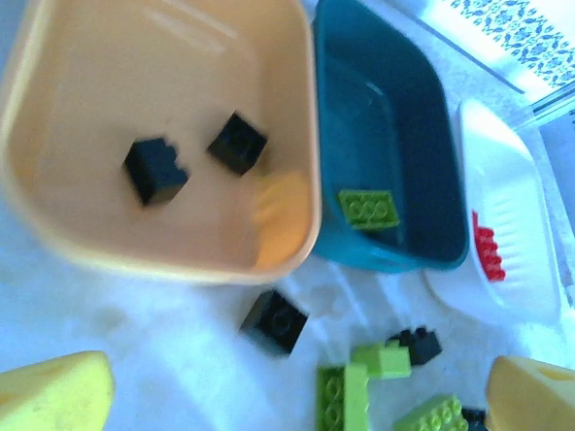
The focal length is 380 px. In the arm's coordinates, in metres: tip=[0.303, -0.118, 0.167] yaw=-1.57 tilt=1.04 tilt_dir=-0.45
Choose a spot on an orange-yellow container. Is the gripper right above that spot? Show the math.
Orange-yellow container: pixel (107, 73)
Spot straight below the gripper: (133, 392)
Error right in the image ≈ -0.055 m
Error up in the image ≈ 0.192 m
Image right, in the arm's axes = (cos(yaw), sin(yaw)) = (cos(-1.57), sin(-1.57)) = (0.001, -1.000)
Image up, in the arm's axes = (-sin(yaw), cos(yaw)) = (1.000, 0.001)
Move = error right × image right + error up × image up = -0.055 × (0.001, -1.000) + 0.192 × (1.000, 0.001) = (0.192, 0.055) m
New position = tip + move = (0.303, -0.118) + (0.192, 0.055) = (0.495, -0.063) m
Distance to move = √(0.192² + 0.055²) = 0.200 m
Lined up (within 0.02 m)? 0.200 ≥ 0.02, so no
